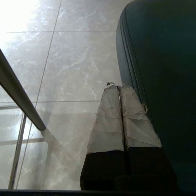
Prompt: camera distance: the grey leg at (1, 70) less than point (6, 48)?
Response: Yes

Prompt: How far from the camera would you say point (32, 59) is (cm)? A rough figure will do.
Response: Point (32, 59) has a depth from the camera of 109 centimeters.

Prompt: How far from the camera would you say point (65, 62) is (cm)? A rough figure will do.
Response: In camera coordinates, point (65, 62) has a depth of 107 centimeters.

Prompt: Is it the case that point (7, 141) is closer to the camera than point (14, 31)?
Response: Yes

Prompt: Based on this photo, what's the distance between the grey leg at (1, 70) and point (65, 62) (cm)? A rough figure will do.
Response: The straight-line distance between the grey leg at (1, 70) and point (65, 62) is 61 centimeters.

Prompt: How far is point (1, 28) from me, looking through this camera (cm)? A rough figure will do.
Response: Along the camera's viewing axis, point (1, 28) is 130 centimeters out.

Prompt: distance from point (1, 28) to point (64, 135) (cm)? A rough figure will do.
Response: As the crow flies, point (1, 28) to point (64, 135) is 102 centimeters.

